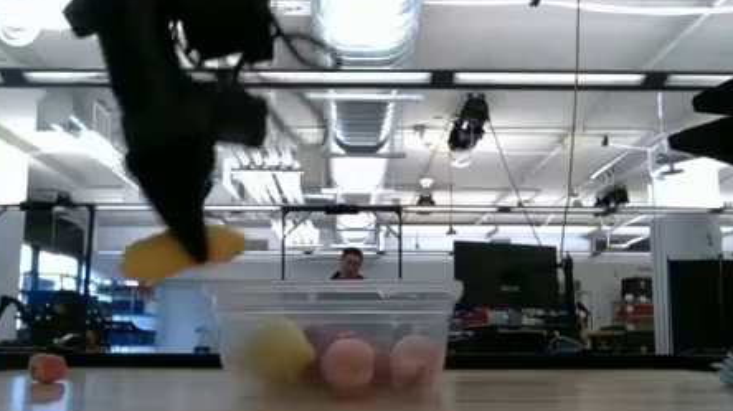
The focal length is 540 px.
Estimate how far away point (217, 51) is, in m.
0.433
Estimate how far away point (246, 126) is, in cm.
42.9
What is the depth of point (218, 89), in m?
0.418
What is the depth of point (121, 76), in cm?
39.9
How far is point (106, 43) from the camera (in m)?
0.405
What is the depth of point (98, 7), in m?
0.402
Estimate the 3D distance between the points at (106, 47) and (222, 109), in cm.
9.5
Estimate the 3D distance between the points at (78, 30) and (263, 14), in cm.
14.7
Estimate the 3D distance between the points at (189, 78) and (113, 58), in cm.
5.6
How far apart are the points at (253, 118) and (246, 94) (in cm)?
1.9
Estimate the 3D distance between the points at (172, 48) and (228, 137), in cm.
7.9
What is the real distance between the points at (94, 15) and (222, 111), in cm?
11.6
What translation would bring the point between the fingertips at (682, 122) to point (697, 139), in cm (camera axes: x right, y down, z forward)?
2.3, 0.7, 1.9
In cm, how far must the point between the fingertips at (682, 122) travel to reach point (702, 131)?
3.4
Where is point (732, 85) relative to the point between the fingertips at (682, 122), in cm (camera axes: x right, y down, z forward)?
1.2, -1.5, -3.4
